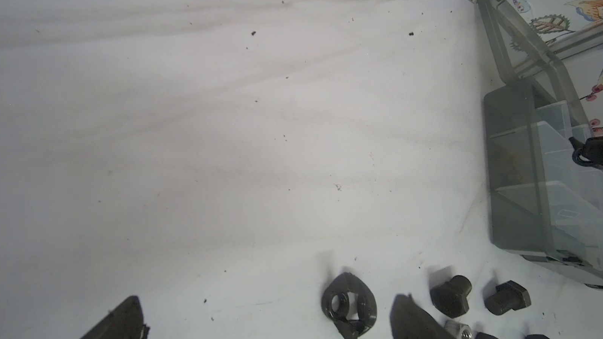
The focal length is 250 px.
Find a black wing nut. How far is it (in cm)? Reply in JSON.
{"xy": [349, 310], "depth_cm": 17.8}
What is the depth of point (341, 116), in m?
0.212
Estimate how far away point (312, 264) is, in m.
0.174
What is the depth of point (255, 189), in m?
0.165
